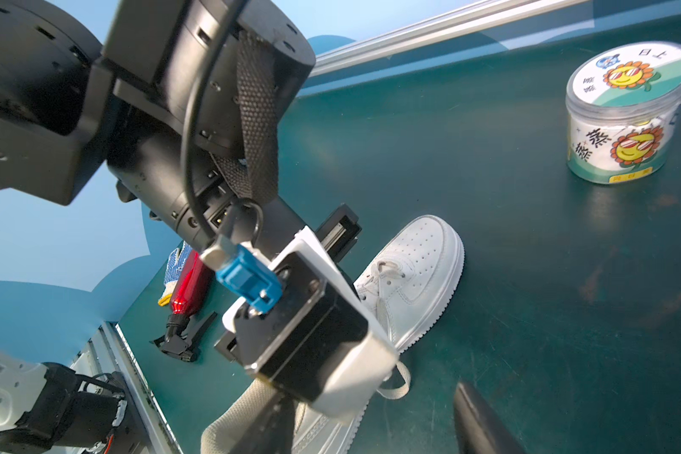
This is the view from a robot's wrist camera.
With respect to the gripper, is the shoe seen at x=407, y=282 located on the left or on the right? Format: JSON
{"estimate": "right"}

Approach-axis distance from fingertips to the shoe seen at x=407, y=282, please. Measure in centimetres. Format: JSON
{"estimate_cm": 16.0}

